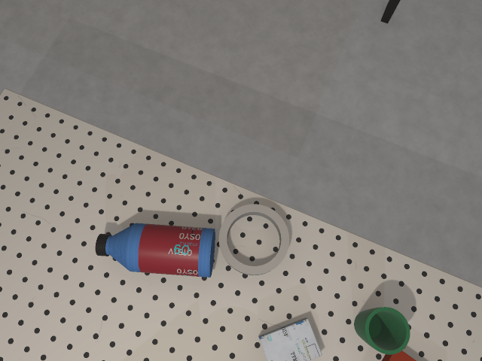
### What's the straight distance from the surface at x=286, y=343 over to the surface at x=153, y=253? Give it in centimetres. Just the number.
21

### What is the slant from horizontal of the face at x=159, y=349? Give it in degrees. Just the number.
0

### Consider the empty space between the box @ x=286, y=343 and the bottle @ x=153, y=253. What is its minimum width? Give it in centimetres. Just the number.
10

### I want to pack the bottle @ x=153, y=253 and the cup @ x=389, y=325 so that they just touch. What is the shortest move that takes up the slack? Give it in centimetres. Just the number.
20

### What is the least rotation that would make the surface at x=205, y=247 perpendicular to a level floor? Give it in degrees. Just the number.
83

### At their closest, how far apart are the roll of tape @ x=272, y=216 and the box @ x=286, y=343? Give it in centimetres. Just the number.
7

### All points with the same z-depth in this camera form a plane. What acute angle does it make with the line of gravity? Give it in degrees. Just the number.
74

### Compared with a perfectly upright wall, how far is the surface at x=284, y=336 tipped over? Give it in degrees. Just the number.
90

